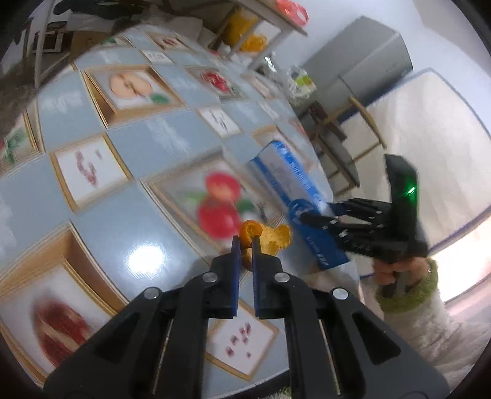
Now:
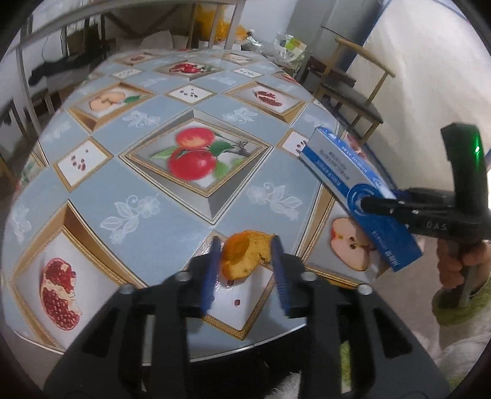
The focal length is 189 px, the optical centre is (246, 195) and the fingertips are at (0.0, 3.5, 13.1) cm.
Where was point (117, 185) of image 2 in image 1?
[138, 224]
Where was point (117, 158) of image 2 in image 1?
[138, 183]
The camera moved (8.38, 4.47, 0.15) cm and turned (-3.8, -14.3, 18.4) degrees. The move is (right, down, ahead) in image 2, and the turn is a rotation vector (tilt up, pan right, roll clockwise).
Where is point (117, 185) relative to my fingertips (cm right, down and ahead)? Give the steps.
Same point in image 1: (138, 224)
Lens distortion: too large to triangulate
Depth by eye ≈ 15.3 cm
Right of the camera ≈ -12.5 cm
Down from the camera ≈ -1.0 cm
From the fingertips = (right, down, depth) - fingertips = (-12.5, -1.0, 15.3) - (0.0, 3.5, 13.1) = (-12.5, -4.5, 2.2) cm
Between the fingers? no
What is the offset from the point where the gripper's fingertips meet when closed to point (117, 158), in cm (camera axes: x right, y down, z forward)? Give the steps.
Same point in image 1: (138, 183)
Lens distortion: too large to triangulate
Depth by eye ≈ 17.0 cm
Right of the camera ≈ -14.3 cm
Down from the camera ≈ -4.1 cm
From the fingertips = (right, down, depth) - fingertips = (-14.3, -4.1, 17.0) - (0.0, 3.5, 13.1) = (-14.3, -7.6, 3.9) cm
Between the fingers? no
